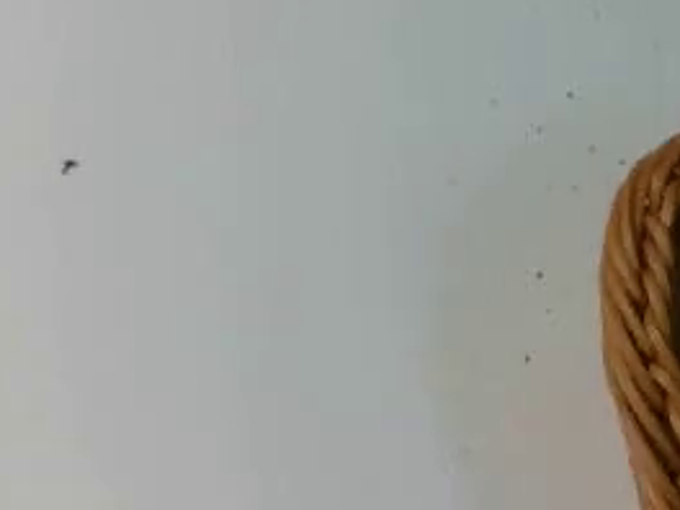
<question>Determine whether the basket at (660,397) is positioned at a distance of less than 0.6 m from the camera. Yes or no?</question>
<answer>yes</answer>
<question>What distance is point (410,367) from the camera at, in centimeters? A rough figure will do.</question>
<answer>roughly 38 cm</answer>
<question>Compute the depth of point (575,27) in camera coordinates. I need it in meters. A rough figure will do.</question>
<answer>roughly 0.41 m</answer>
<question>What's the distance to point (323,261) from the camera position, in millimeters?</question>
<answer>roughly 387 mm</answer>
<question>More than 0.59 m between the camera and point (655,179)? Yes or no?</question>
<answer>no</answer>
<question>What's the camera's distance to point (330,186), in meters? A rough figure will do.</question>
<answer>roughly 0.39 m</answer>
